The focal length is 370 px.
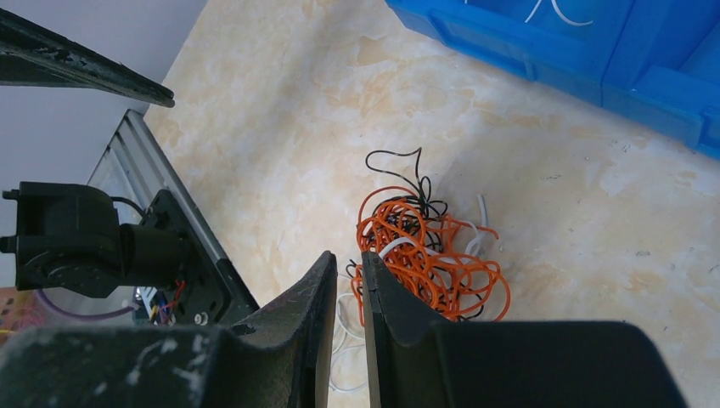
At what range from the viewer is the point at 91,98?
21.26 inches

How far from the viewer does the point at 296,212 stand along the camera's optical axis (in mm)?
334

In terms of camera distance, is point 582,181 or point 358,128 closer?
point 582,181

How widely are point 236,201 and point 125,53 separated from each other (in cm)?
33.8

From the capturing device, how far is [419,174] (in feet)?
0.90

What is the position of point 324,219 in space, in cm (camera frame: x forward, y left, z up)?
(31.5, 3.0, -1.1)

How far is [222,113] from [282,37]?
113mm

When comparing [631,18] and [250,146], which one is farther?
[250,146]

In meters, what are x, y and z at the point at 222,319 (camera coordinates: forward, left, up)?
(0.357, 0.135, -0.110)

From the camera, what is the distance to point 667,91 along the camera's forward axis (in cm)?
15.3

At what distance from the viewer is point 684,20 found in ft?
0.49

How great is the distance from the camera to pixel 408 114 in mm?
289

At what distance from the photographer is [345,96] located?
329mm

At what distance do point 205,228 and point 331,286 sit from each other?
0.33 meters

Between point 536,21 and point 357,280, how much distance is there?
21.6cm

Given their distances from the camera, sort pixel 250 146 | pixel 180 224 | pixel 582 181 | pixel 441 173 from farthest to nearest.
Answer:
pixel 180 224
pixel 250 146
pixel 441 173
pixel 582 181

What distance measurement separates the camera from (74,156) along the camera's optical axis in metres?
0.57
